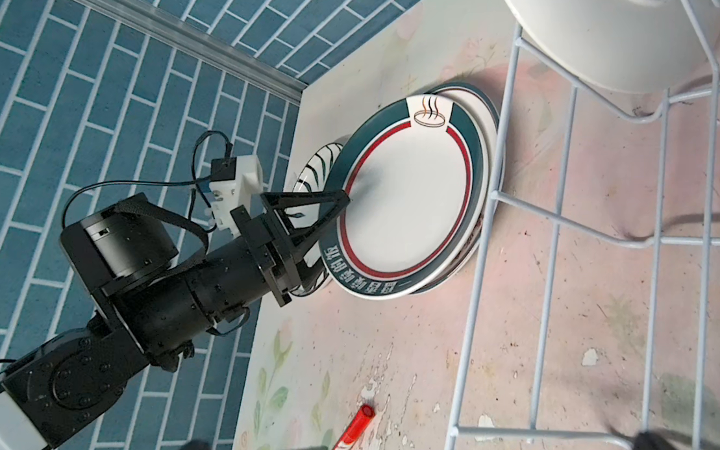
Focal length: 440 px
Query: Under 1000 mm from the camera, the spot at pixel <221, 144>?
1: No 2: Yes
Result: 2
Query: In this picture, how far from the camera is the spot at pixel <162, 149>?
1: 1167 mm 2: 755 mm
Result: 2
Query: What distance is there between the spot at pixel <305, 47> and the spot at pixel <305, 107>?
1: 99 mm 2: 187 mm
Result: 1
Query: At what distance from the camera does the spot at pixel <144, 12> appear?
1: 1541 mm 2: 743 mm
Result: 2
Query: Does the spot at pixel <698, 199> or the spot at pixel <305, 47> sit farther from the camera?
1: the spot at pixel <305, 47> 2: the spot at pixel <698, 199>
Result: 1
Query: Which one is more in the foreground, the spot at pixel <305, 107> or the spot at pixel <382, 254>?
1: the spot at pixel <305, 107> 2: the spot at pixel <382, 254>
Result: 2
